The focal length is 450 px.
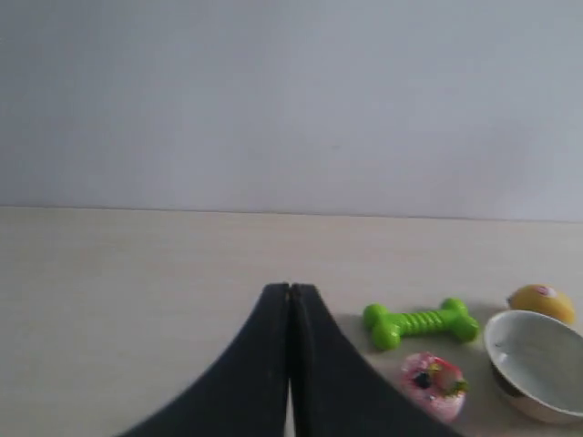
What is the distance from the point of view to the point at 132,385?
1.509ft

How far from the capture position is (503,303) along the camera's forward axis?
606 mm

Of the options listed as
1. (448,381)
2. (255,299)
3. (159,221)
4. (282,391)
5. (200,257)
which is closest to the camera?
(282,391)

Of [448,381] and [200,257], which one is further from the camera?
[200,257]

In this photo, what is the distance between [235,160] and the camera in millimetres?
675

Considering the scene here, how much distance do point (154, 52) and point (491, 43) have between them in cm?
43.9

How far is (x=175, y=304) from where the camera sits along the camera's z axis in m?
0.554

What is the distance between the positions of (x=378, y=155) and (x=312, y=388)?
63.8cm

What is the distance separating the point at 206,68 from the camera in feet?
1.934

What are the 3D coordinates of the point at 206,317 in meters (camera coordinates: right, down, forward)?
(-0.101, 0.144, 0.542)

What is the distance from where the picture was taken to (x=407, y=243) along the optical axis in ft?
2.294

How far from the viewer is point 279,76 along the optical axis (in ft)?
1.978

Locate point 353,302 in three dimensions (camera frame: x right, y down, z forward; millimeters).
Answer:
(83, 136, 583)

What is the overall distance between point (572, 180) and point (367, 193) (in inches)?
13.22

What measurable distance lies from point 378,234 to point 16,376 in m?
0.502

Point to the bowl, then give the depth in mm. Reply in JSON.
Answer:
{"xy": [538, 360], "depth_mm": 517}

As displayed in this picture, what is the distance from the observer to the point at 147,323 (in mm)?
527

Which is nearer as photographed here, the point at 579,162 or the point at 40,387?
the point at 40,387
